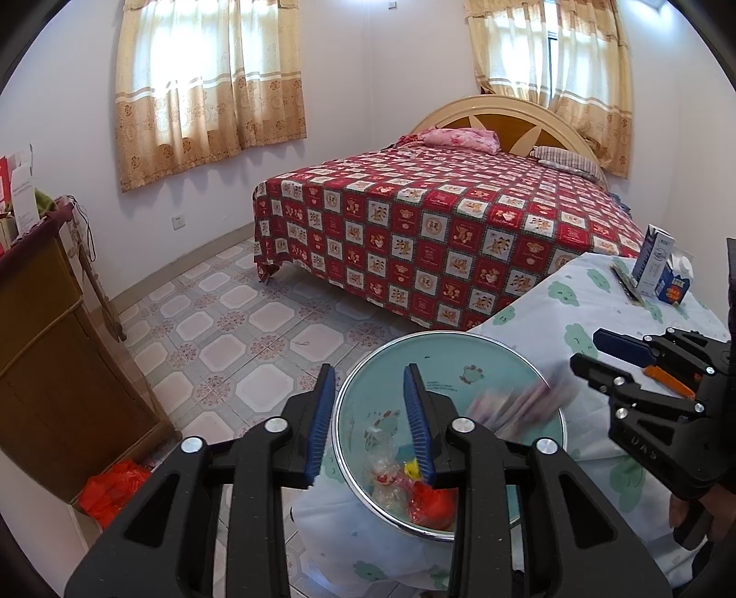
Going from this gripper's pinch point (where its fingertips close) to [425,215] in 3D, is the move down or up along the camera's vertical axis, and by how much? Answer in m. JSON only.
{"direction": "up", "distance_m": 0.288}

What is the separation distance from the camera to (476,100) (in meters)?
1.96

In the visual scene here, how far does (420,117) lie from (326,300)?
7.233 ft

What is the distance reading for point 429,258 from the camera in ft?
2.80

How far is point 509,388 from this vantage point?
0.29 meters

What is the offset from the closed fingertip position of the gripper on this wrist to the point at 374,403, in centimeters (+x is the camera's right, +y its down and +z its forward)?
(0.7, 8.4, 19.0)

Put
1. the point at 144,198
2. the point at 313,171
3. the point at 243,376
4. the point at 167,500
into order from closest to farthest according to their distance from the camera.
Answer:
1. the point at 167,500
2. the point at 243,376
3. the point at 313,171
4. the point at 144,198

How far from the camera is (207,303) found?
4.557 ft

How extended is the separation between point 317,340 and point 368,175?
0.69m

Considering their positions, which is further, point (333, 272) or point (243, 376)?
point (333, 272)

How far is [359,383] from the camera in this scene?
0.27 m

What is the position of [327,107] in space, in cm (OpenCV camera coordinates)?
(-38.4, -180.9, 216.2)

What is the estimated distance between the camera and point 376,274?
102.2 centimetres

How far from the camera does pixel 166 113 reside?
42.97 inches

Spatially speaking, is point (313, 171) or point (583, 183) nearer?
point (313, 171)

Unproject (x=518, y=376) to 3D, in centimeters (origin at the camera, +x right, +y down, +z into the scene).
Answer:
(16.6, 8.1, 27.6)

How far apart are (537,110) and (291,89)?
206.8 centimetres

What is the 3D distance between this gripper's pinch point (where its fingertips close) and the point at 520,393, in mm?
226

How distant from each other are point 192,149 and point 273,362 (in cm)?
145.8

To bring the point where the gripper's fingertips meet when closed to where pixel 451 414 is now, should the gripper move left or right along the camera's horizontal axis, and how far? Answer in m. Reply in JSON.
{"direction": "right", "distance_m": 0.028}

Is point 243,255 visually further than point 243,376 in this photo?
Yes

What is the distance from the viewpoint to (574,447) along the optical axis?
196mm

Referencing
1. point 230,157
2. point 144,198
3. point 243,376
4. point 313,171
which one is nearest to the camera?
point 243,376

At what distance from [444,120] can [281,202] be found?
6.629 feet

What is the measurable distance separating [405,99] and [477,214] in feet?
8.04

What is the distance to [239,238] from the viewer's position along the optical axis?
2.02m

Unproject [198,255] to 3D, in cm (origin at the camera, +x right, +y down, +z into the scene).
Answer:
(-121.9, -34.3, 176.1)
